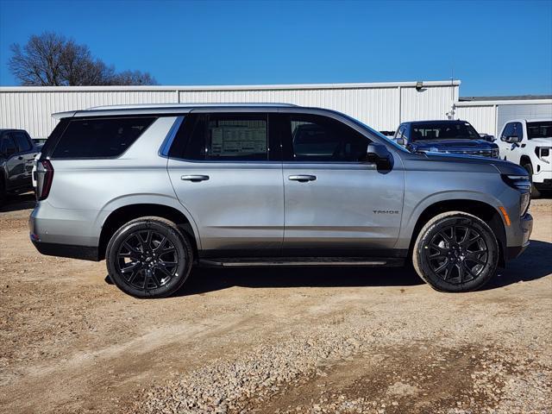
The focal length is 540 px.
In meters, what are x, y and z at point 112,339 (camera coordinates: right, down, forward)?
(-1.30, 1.05, 4.30)

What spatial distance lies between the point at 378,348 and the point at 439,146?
8782mm

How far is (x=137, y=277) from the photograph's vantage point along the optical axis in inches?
211

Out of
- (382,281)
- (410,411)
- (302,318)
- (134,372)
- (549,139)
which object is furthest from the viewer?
(549,139)

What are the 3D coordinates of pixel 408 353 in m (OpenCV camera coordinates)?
(0.96, 1.06, 3.93)

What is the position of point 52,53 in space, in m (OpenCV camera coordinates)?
(-23.55, -16.20, 56.88)

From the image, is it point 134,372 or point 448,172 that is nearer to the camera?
point 134,372

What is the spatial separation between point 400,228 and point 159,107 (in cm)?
271

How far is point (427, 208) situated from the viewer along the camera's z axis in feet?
17.8

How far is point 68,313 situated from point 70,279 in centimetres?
134

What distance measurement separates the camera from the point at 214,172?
5227 millimetres

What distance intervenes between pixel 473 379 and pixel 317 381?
3.30 feet

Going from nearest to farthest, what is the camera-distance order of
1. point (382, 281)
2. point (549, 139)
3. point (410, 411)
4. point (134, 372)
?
point (410, 411) < point (134, 372) < point (382, 281) < point (549, 139)

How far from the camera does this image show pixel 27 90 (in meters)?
26.9

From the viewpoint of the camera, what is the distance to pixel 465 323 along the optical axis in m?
4.55

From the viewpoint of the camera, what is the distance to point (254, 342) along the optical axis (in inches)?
164

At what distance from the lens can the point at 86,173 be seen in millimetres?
5234

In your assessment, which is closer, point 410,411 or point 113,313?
point 410,411

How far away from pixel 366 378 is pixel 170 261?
251cm

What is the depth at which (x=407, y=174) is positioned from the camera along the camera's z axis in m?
5.31

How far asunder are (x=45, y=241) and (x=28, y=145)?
958cm

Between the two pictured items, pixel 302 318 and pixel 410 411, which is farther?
pixel 302 318

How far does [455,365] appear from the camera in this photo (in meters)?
3.71
